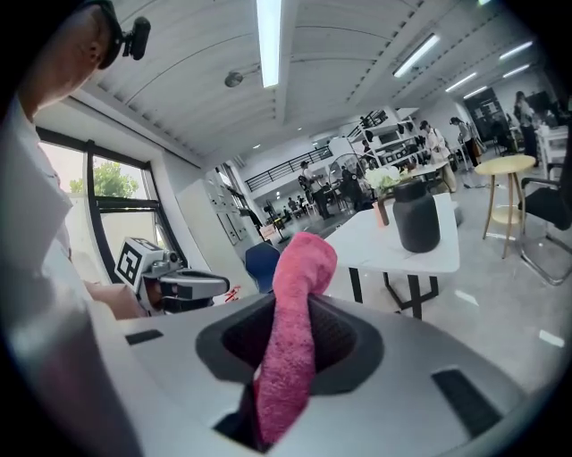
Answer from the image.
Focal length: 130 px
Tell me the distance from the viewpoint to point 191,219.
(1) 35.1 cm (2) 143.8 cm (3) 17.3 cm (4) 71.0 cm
(2) 143.8 cm
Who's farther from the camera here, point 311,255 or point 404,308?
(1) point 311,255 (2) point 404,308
(2) point 404,308
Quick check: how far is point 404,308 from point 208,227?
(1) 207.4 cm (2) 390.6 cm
(1) 207.4 cm
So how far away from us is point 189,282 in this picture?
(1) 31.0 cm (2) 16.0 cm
(2) 16.0 cm
